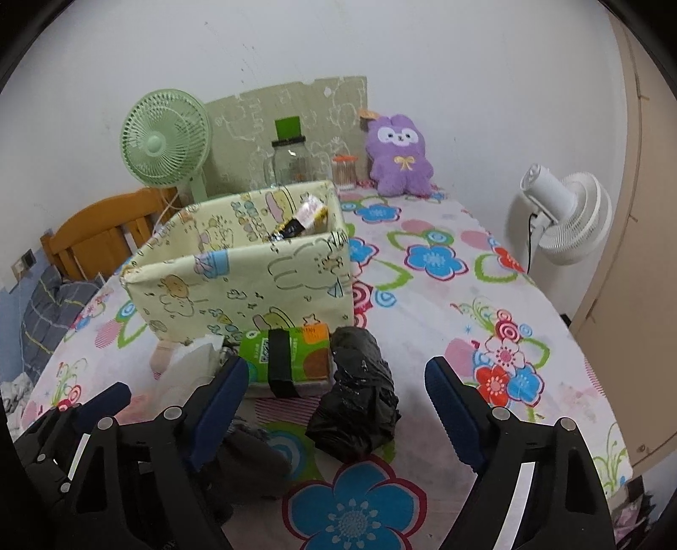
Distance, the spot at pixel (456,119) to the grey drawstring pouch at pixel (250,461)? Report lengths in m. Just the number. 0.751
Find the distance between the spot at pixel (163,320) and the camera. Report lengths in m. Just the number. 0.190
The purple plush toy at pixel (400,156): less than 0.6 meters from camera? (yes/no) Yes.
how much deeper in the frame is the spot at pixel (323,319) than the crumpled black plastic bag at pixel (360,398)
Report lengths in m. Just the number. 0.068
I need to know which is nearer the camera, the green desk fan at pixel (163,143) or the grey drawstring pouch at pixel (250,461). grey drawstring pouch
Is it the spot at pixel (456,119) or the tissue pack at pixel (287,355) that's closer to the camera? tissue pack at pixel (287,355)
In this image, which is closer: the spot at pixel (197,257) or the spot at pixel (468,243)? spot at pixel (197,257)
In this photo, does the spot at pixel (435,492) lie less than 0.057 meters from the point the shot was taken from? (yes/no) No.
